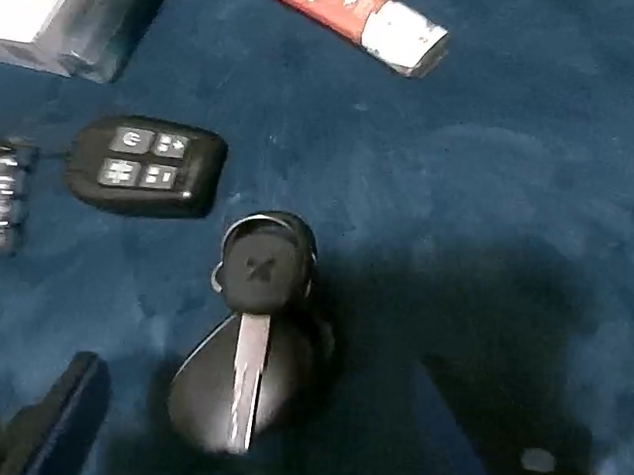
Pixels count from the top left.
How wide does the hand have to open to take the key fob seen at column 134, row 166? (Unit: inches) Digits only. 1.3
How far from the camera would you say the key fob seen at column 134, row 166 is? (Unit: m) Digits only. 0.157
